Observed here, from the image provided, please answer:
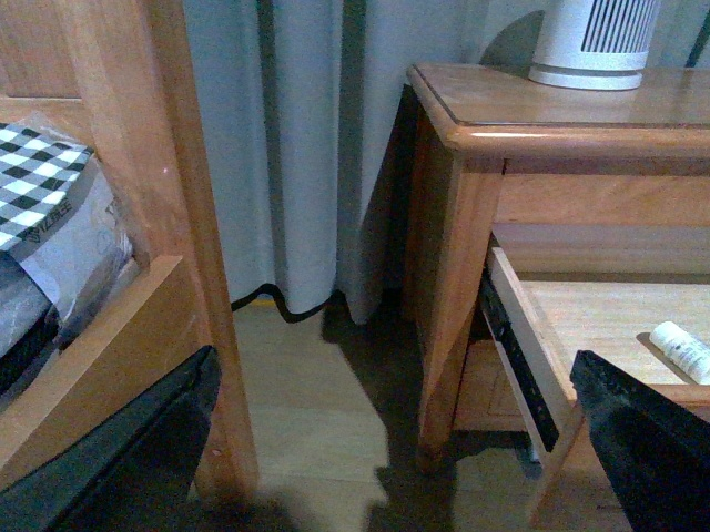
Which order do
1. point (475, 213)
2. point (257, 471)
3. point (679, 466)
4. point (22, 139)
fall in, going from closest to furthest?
point (679, 466) < point (22, 139) < point (475, 213) < point (257, 471)

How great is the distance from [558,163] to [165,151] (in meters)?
0.305

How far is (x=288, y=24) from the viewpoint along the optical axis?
0.618 meters

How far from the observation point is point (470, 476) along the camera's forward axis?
620 mm

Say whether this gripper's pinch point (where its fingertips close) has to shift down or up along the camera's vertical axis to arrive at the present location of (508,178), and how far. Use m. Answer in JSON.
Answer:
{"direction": "up", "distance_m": 0.100}

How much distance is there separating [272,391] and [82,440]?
2.348 ft

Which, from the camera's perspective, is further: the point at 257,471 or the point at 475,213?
the point at 257,471

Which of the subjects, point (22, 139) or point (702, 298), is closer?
point (22, 139)

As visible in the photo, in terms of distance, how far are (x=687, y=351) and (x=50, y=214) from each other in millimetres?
431

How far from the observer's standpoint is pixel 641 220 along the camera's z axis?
39.1 centimetres

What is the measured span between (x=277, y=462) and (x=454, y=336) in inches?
13.52

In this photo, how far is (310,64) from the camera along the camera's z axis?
2.120ft

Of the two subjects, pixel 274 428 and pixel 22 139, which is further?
pixel 274 428

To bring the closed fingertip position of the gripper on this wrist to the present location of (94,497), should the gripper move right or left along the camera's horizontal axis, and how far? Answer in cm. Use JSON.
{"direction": "left", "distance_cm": 4.5}

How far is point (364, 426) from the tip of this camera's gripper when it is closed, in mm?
632

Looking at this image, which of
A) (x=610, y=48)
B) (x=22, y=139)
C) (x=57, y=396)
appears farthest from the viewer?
(x=610, y=48)

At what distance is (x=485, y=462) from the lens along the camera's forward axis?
638 millimetres

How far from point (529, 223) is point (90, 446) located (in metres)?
0.390

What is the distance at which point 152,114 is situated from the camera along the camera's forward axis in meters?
0.296

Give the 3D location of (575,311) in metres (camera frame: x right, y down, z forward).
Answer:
(0.187, 0.034, 0.372)

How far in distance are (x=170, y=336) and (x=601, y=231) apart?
1.313ft

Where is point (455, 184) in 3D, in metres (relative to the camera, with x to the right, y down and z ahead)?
(0.087, -0.076, 0.384)

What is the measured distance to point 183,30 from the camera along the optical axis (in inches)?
13.24

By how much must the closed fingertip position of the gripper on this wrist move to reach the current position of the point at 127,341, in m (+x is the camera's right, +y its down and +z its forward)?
(-0.156, 0.024, 0.183)

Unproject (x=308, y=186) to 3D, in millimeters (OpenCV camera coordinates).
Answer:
(-77, -145, 752)

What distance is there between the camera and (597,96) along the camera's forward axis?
0.462 meters

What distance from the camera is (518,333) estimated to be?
343 mm
